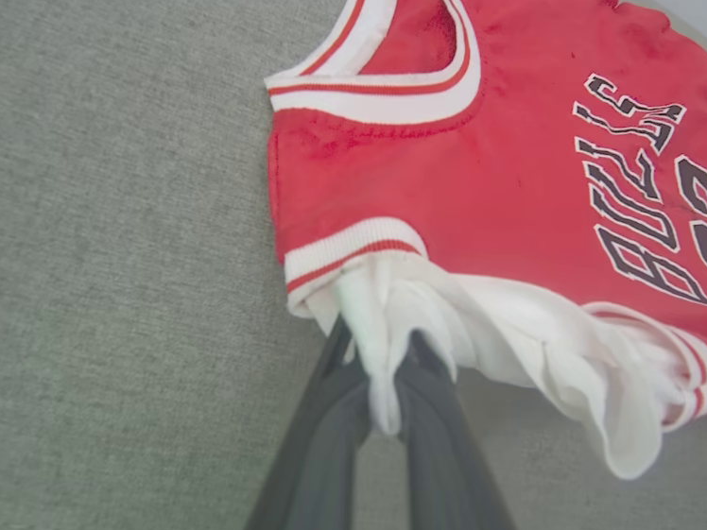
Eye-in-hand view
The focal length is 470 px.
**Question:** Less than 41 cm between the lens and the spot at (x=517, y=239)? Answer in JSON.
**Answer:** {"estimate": true}

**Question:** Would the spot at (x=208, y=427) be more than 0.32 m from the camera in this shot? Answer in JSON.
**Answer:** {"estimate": false}

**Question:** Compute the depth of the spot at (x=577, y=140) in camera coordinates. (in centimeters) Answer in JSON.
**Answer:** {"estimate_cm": 23.7}

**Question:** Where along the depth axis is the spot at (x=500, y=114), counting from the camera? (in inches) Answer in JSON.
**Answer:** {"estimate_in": 8.9}

